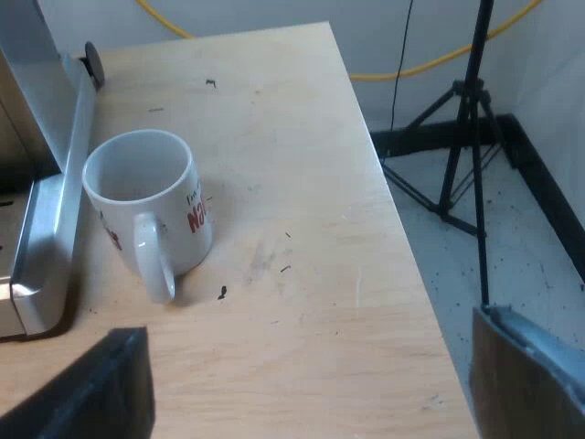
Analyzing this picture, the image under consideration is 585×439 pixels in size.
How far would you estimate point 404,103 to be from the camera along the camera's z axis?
4.369ft

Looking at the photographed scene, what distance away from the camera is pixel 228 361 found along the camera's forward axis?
1.372ft

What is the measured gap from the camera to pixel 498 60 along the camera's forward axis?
4.785ft

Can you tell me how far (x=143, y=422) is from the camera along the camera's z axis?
0.102 meters

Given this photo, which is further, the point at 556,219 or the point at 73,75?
the point at 556,219

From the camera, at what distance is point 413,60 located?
1231mm

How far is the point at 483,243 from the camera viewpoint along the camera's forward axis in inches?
53.55

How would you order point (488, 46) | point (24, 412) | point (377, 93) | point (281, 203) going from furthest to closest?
point (488, 46)
point (377, 93)
point (281, 203)
point (24, 412)

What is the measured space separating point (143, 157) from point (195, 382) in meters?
0.186

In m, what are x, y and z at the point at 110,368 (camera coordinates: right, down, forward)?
(-0.030, 0.022, 0.088)

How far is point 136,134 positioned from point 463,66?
40.05 inches

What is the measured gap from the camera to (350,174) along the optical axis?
54.5 cm

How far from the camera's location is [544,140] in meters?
1.493

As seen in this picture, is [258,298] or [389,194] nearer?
[258,298]

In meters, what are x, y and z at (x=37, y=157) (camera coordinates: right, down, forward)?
(-0.218, -0.060, 0.468)

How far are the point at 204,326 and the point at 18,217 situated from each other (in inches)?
6.72

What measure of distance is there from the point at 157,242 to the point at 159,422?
0.125 m
